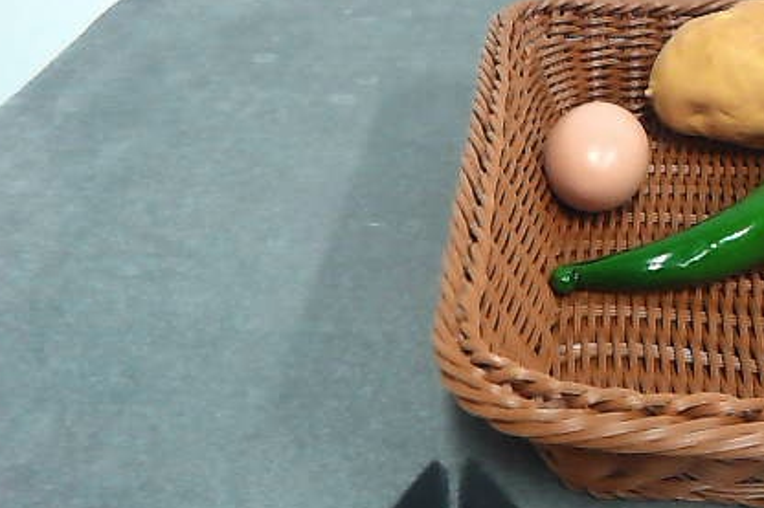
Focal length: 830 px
Input: Suppose the small pale pinkish fruit at column 597, row 154 and the orange-yellow fruit at column 755, row 70 trade spots. Would the small pale pinkish fruit at column 597, row 154 then be the one farther left in the image?
Output: No.
Input: Reading the scene left to right like a line of text, which comes first, the green pepper at column 737, row 228 or the small pale pinkish fruit at column 597, row 154?
Output: The small pale pinkish fruit.
Input: If you slide a card upward over the picture from the bottom, which of the green pepper at column 737, row 228 or the orange-yellow fruit at column 755, row 70 disappears later?
Output: The orange-yellow fruit.
Input: If a scanner read this picture from top to bottom, which of the small pale pinkish fruit at column 597, row 154 or the orange-yellow fruit at column 755, row 70 would get scanned last?
Output: The small pale pinkish fruit.
